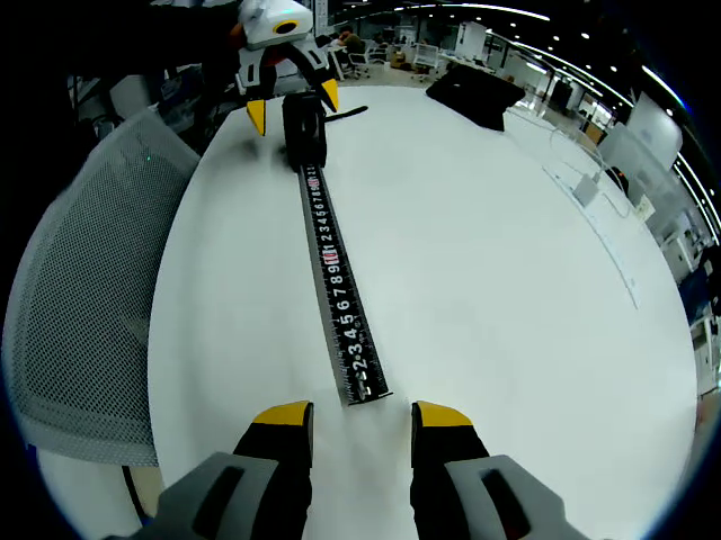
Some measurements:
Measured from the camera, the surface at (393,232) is 198 mm away.
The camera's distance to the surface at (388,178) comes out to 234 mm.
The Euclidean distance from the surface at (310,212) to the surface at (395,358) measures 144 mm.
